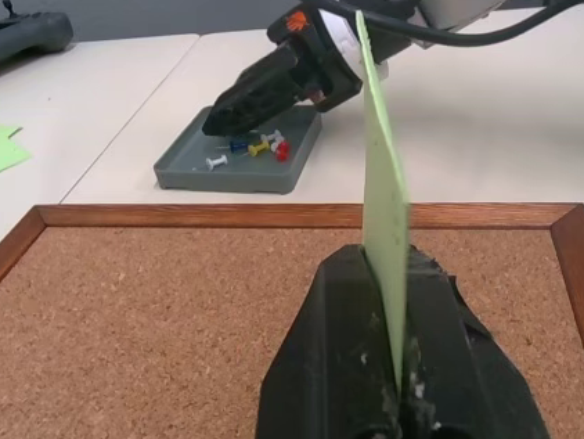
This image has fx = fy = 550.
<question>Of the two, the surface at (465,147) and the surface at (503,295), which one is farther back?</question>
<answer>The surface at (465,147).</answer>
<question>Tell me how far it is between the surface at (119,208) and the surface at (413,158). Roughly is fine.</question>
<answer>About 17 cm.</answer>
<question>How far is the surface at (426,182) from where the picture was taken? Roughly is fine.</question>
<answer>About 30 cm.</answer>
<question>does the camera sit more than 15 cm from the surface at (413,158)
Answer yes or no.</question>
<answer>Yes.</answer>
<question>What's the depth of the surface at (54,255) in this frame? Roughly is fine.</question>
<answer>About 28 cm.</answer>
